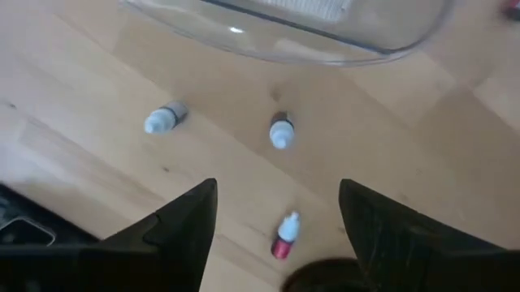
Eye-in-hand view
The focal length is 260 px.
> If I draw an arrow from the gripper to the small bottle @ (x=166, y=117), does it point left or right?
left
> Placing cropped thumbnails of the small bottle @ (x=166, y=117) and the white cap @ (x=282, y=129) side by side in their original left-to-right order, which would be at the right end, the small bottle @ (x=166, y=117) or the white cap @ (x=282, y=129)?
the white cap
